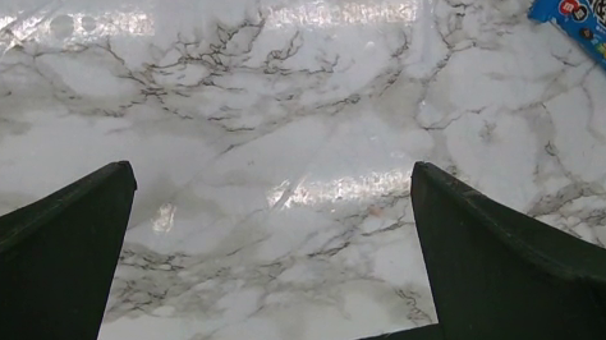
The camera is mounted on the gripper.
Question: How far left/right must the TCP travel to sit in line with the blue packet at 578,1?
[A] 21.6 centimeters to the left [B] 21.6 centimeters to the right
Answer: [B]

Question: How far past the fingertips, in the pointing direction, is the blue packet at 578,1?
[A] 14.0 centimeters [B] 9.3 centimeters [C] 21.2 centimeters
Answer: [C]

